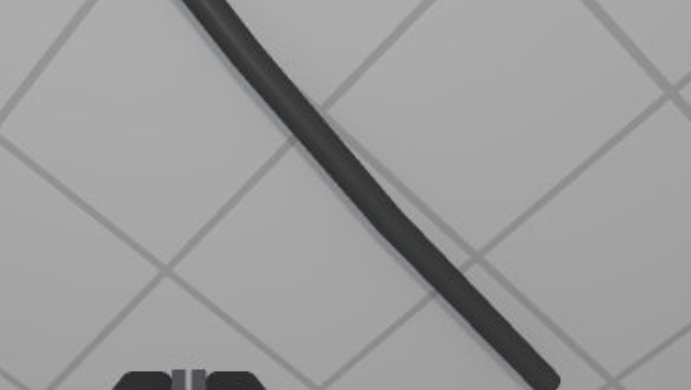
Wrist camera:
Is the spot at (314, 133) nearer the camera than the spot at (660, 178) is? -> Yes
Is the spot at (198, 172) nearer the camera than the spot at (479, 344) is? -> Yes
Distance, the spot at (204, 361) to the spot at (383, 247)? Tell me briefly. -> Looks like 5.3 cm.
